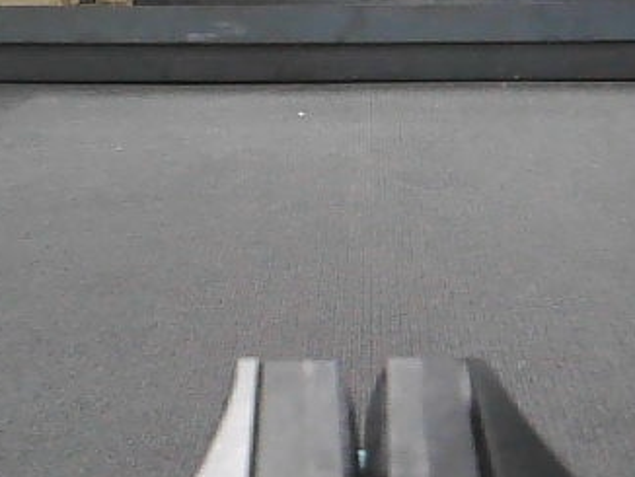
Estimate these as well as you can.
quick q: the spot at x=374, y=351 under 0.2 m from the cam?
no
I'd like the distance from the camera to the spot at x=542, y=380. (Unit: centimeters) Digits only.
42.7
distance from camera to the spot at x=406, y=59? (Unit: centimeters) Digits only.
91.3
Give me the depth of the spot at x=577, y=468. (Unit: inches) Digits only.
14.6
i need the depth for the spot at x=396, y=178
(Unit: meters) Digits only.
0.676
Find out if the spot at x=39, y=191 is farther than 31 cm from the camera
yes
